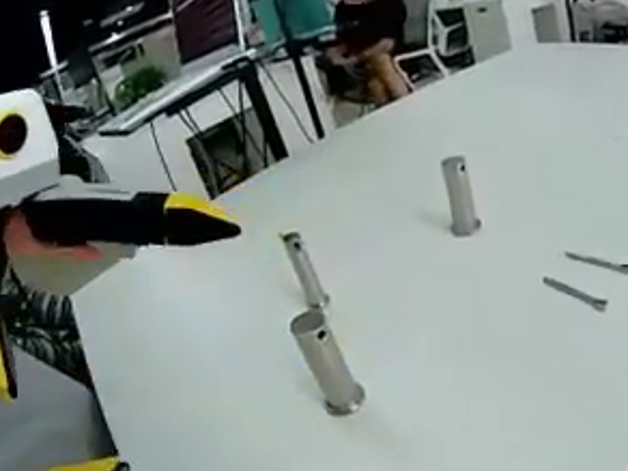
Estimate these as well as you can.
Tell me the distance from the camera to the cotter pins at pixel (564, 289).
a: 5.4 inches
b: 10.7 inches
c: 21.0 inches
b
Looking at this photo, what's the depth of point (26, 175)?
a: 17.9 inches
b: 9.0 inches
b
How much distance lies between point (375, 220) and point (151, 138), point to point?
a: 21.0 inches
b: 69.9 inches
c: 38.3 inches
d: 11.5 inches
b
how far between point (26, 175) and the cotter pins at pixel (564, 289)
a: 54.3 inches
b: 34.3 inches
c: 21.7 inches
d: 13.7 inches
d
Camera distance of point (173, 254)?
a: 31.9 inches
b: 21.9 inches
b
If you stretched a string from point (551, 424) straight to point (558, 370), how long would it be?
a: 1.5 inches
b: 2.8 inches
a
